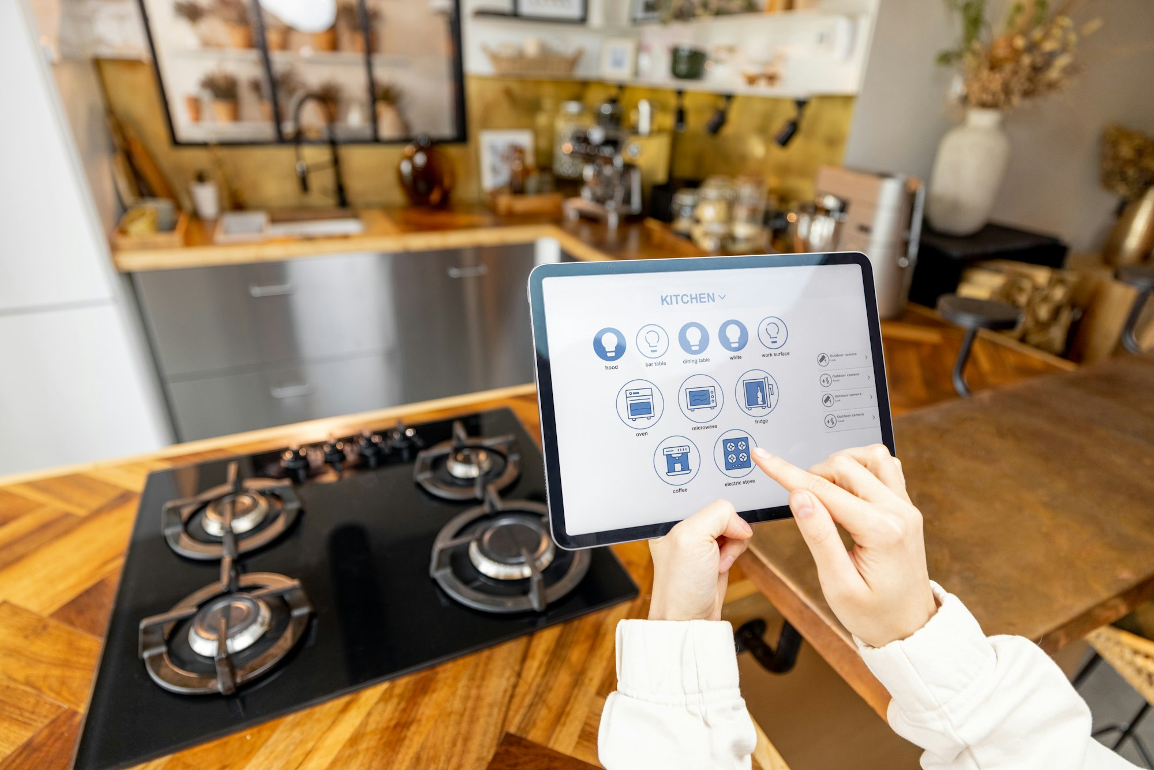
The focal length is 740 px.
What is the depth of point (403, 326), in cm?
188.2
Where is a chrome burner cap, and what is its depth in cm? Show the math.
Location: (511, 547)
Edge pixels: (468, 555), (550, 539)
Size in the image = √((550 − 468)² + (555 − 539)²) = 84 px
Real size ≈ 9.2 cm
Distance = focal length × real size ÷ size in the image = 740 × 9.2 ÷ 84 = 81.0 cm
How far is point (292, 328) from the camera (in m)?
1.780
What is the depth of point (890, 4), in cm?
142.2
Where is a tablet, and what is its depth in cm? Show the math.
Location: (698, 384)
Edge pixels: (542, 433), (878, 329)
Size in the image = √((878 − 542)² + (433 − 329)²) = 352 px
Real size ≈ 31.6 cm
Distance = focal length × real size ÷ size in the image = 740 × 31.6 ÷ 352 = 66.4 cm
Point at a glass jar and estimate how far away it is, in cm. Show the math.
Location: (565, 137)
Edge pixels: (563, 178), (573, 101)
Size in the image = √((573 − 563)² + (178 − 101)²) = 78 px
Real size ≈ 22.5 cm
Distance = focal length × real size ÷ size in the image = 740 × 22.5 ÷ 78 = 213.5 cm
